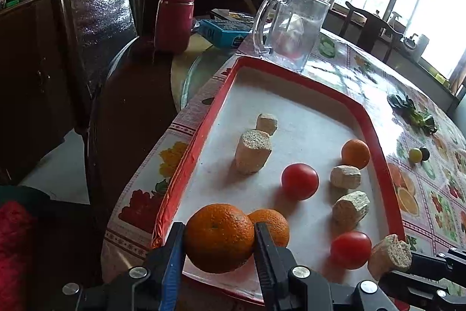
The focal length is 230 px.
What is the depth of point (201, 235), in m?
0.103
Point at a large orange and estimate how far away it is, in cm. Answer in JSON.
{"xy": [220, 238], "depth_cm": 10.2}
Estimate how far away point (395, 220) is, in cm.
17.4
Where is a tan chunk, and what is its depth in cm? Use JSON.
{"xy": [390, 255], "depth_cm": 11.7}
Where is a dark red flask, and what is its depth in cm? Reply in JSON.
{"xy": [176, 20], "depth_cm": 35.4}
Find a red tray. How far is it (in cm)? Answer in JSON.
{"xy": [193, 148], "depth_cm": 16.8}
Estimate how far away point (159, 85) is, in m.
0.323
